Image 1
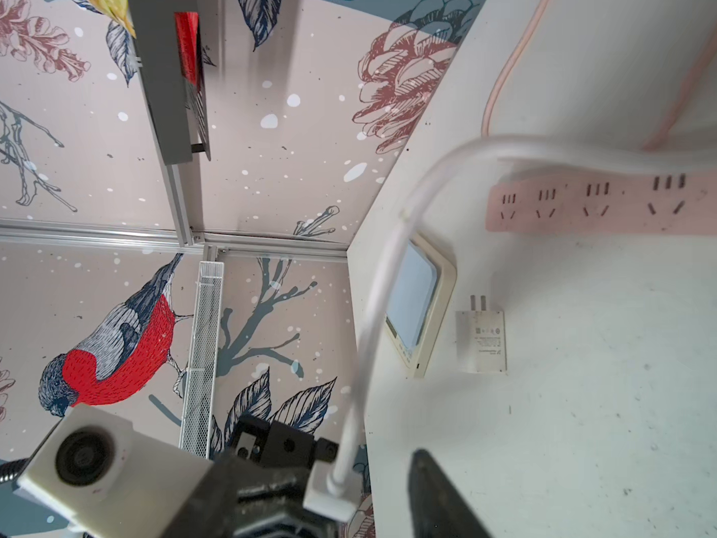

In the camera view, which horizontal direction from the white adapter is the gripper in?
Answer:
left
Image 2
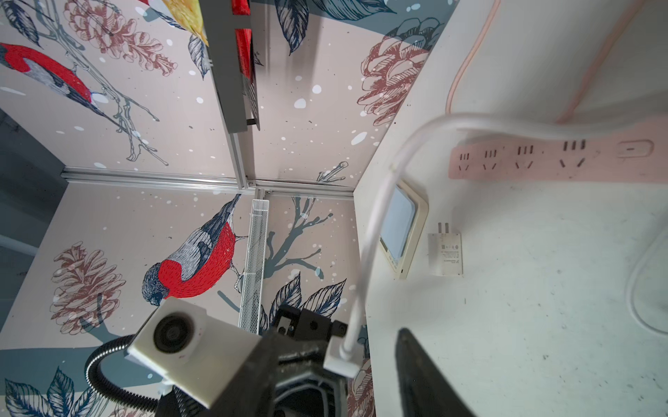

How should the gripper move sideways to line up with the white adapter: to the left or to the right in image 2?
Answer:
right
